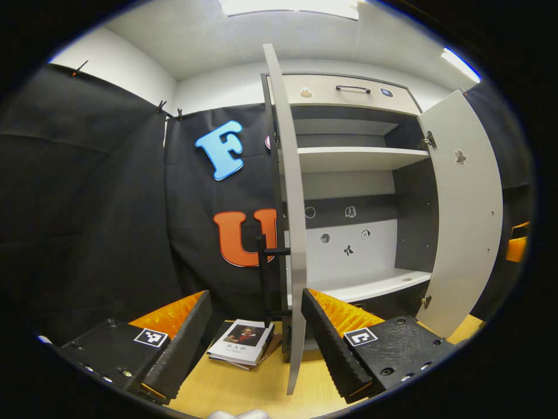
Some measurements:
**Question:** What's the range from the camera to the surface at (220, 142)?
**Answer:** Approx. 82 centimeters.

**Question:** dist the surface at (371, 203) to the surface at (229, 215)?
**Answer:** Approx. 59 centimeters.

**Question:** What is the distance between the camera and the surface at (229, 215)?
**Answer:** Approx. 81 centimeters.

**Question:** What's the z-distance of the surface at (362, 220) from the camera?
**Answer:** Approx. 61 centimeters.

